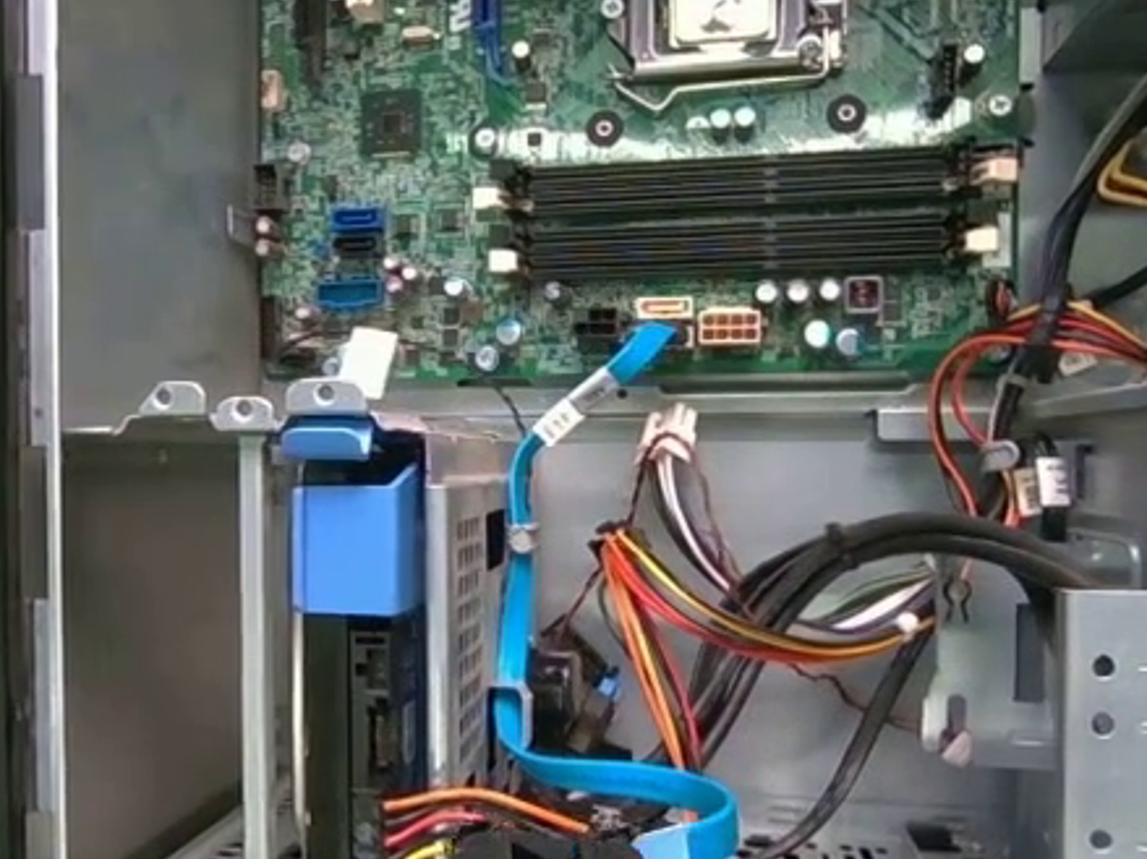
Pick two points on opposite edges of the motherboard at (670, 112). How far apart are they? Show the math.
True size ~ 24.8 cm
Edges: (262, 112), (1020, 112)
Apparent size = 1020 - 262 = 758 px
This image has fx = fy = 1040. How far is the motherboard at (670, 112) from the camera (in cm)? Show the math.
Depth = focal length * true size / apparent size = 1040 * 24.8 / 758 = 34.0 cm
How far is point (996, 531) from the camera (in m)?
0.248
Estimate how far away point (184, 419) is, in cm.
22.5
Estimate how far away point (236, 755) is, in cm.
34.9
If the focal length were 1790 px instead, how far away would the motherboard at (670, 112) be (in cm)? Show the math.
Depth = focal length * true size / apparent size = 1790 * 24.8 / 758 = 58.6 cm
